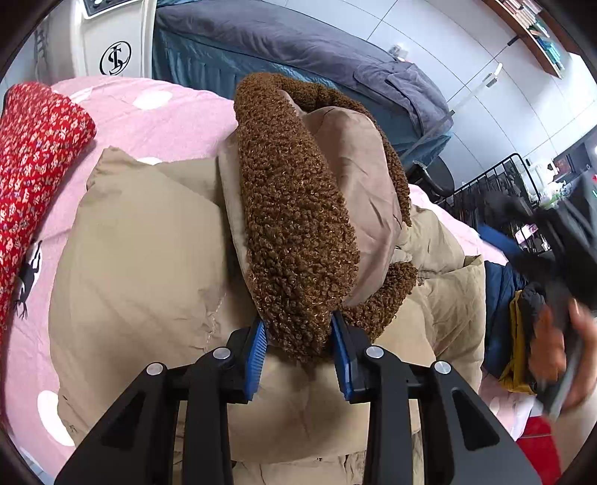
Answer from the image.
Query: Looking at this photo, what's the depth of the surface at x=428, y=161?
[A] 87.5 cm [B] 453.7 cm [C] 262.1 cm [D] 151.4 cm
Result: A
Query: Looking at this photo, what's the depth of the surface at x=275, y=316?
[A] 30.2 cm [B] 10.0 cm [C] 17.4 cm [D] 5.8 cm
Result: B
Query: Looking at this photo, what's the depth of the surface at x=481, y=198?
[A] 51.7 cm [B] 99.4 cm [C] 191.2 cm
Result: B
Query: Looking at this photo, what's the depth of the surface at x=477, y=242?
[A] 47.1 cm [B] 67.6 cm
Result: A
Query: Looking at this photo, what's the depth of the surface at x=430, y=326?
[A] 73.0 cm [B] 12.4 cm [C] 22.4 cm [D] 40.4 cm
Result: C
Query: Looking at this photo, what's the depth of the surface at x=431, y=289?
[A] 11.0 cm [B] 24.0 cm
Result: B
